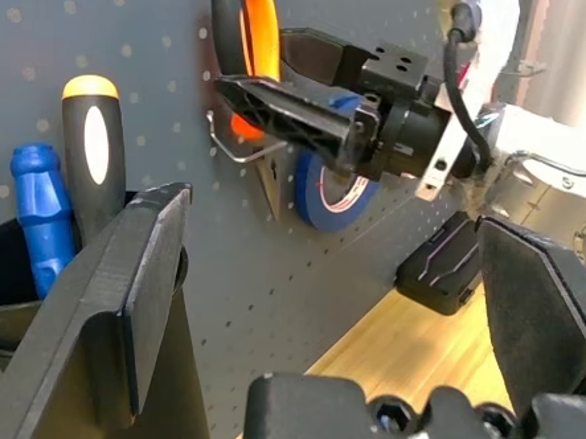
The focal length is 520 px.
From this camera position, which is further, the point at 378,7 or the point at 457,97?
the point at 378,7

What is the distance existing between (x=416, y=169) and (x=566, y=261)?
0.187 m

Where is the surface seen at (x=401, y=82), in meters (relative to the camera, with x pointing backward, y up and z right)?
(-0.265, 0.071, 0.056)

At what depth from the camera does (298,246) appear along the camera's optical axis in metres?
0.415

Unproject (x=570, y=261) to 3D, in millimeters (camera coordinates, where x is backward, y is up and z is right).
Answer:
(-97, -8, 52)

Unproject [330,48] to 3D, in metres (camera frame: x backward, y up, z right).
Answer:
(-0.313, 0.104, 0.022)

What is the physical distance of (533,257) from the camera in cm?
9.9

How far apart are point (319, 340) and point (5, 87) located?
13.34 inches

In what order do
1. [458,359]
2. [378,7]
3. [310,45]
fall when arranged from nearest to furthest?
[310,45]
[378,7]
[458,359]

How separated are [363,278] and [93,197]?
333mm

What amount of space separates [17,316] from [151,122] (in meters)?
0.130

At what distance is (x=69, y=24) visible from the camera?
0.770 ft

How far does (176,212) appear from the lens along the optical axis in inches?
4.51

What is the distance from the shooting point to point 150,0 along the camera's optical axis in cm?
26.1

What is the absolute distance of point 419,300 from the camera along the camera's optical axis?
619 millimetres

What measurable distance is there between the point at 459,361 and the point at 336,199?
0.795 feet

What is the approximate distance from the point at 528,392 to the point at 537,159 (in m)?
0.186

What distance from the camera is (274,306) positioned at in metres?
0.414

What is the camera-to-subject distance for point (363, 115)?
10.26 inches

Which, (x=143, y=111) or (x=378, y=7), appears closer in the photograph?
(x=143, y=111)

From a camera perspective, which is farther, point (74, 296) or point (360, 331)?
point (360, 331)

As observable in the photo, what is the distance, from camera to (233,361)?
1.294 ft

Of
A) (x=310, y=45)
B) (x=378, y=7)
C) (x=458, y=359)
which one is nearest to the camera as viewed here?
(x=310, y=45)
